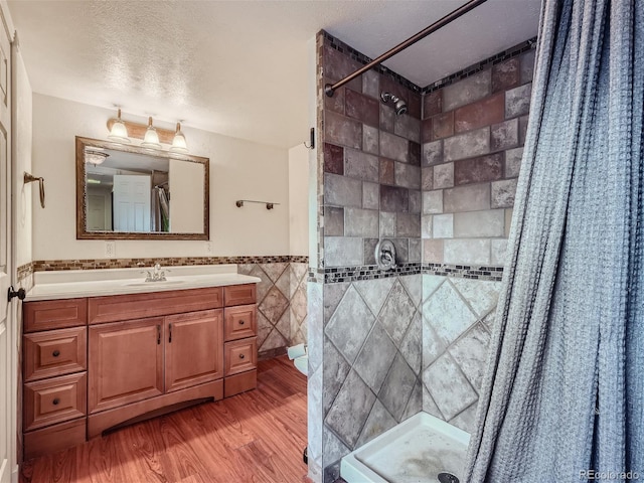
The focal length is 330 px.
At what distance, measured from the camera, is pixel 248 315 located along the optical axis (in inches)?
99.7

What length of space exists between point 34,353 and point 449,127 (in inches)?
102

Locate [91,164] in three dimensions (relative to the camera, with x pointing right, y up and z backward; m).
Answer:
(-1.65, 0.55, -2.33)

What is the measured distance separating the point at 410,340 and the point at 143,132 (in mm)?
2485

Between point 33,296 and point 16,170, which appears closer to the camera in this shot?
point 16,170

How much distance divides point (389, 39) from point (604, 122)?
1.09 meters

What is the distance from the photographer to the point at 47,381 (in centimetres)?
175

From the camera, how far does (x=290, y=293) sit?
11.1 feet

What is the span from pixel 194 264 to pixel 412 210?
6.14ft

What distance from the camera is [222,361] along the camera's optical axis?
94.0 inches

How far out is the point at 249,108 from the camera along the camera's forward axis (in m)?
2.39

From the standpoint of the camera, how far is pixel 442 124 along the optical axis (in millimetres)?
1946

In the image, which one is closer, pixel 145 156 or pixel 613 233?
pixel 613 233

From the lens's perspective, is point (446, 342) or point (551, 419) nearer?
point (551, 419)

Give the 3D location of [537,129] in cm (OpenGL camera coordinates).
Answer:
(64, 33, -97)

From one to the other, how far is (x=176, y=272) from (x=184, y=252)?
18 cm

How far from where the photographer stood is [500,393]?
0.98 m

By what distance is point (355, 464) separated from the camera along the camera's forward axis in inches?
60.6

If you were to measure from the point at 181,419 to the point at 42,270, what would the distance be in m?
1.34

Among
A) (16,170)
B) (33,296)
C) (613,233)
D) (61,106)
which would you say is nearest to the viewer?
(613,233)

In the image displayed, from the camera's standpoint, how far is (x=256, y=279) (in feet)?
8.47

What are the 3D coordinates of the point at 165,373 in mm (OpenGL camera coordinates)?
(-1024, -866, -2129)

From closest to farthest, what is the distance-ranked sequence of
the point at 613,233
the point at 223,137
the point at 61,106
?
the point at 613,233
the point at 61,106
the point at 223,137
